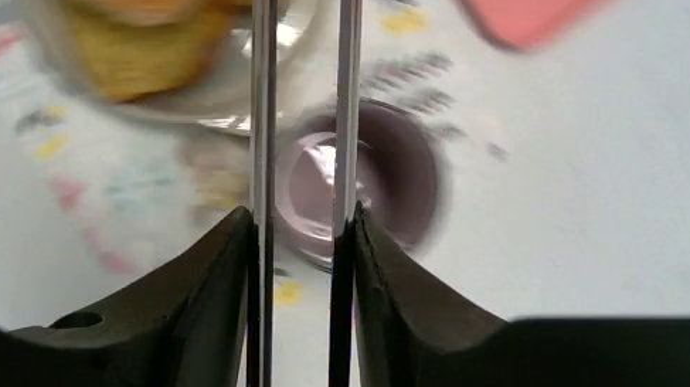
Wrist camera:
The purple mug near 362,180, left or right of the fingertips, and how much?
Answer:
2.8 cm to the right to line up with the purple mug near 362,180.
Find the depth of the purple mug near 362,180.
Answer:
The purple mug near 362,180 sits about 34.7 cm away.
